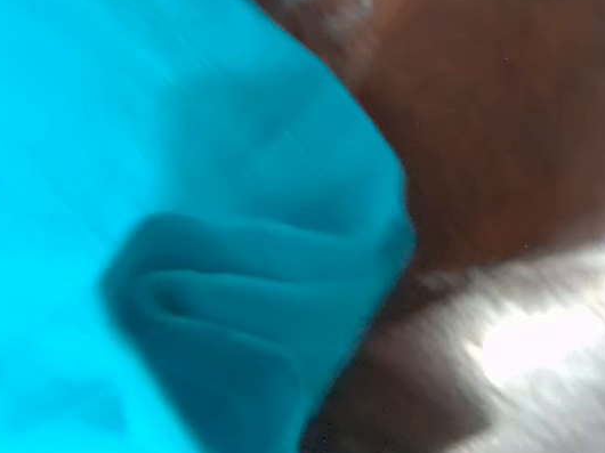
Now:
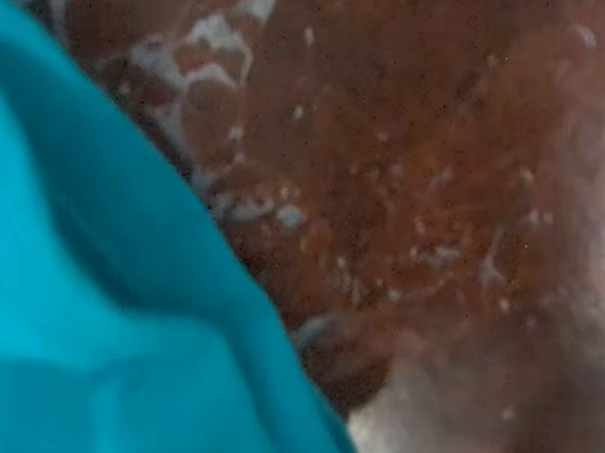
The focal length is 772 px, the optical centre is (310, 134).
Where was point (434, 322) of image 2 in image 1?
out of view
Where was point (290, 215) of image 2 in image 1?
out of view
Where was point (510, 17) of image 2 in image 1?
out of view
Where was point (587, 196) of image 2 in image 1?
out of view
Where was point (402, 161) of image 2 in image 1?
out of view
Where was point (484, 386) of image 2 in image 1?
out of view
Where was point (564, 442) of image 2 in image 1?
out of view
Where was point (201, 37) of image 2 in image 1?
out of view
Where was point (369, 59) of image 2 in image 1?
out of view
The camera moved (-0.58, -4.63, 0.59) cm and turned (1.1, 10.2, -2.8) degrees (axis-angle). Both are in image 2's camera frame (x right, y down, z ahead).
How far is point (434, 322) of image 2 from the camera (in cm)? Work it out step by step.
Match in image 1: out of view, so can't triangulate
Depth ≈ 8.8 cm
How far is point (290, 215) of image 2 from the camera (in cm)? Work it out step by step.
Match in image 1: out of view, so can't triangulate
Depth ≈ 8.6 cm
